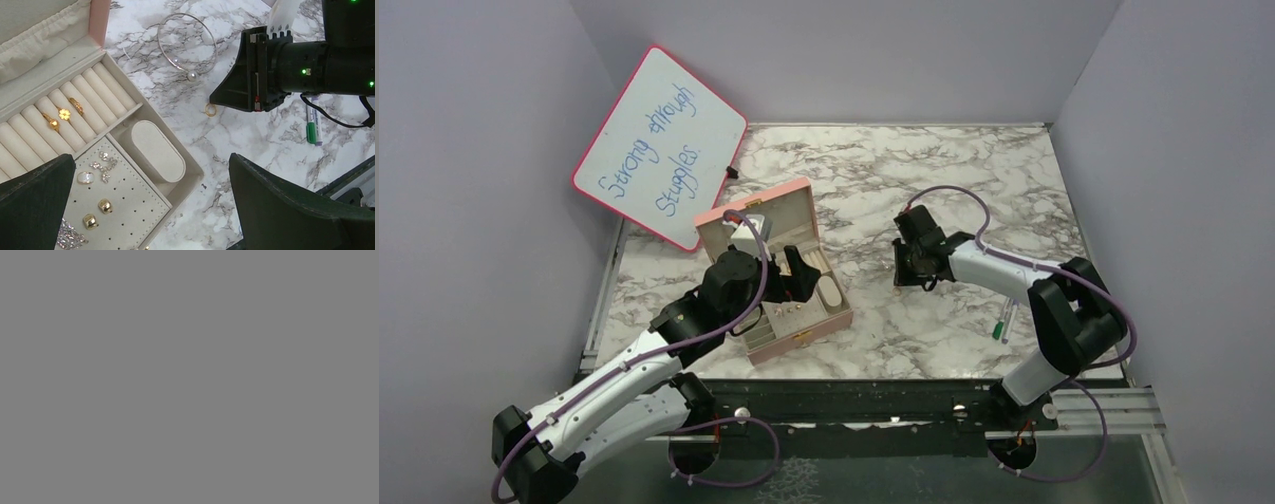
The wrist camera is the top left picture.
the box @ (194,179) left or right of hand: Right
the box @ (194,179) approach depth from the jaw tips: 54 mm
